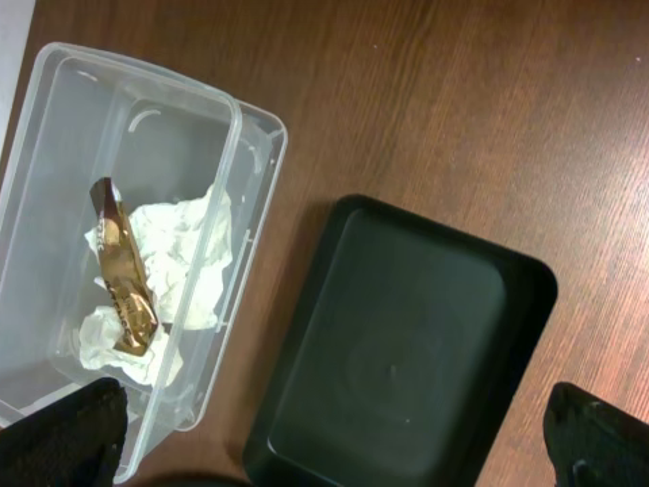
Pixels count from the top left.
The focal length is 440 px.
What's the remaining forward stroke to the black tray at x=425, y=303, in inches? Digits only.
10.1
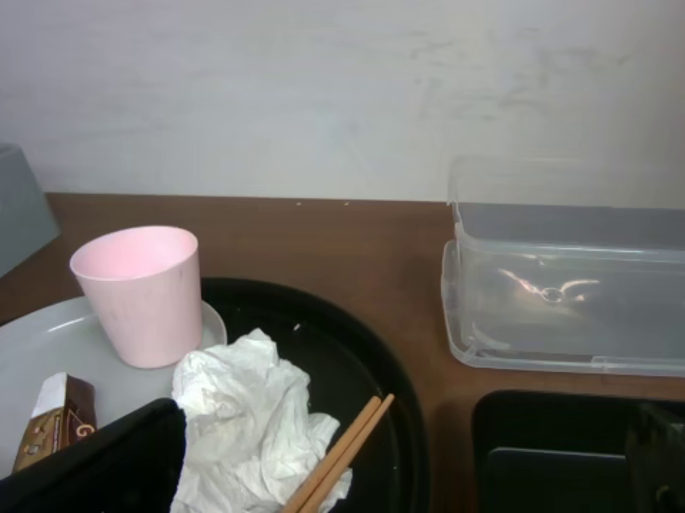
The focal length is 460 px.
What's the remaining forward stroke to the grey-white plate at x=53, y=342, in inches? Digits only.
8.6
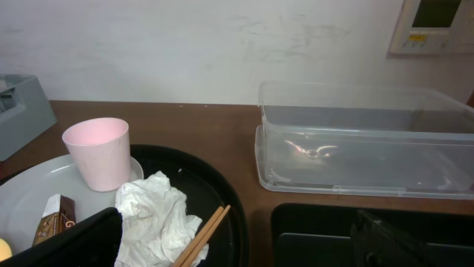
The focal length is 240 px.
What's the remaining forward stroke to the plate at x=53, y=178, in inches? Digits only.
8.6
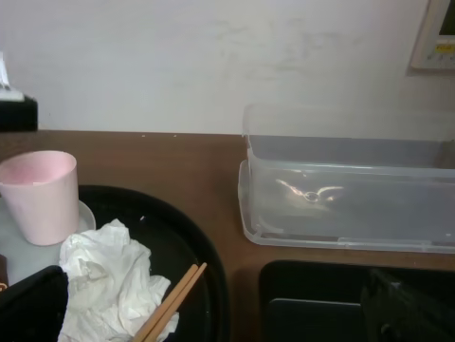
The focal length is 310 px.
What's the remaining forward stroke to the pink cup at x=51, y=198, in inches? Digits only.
7.4
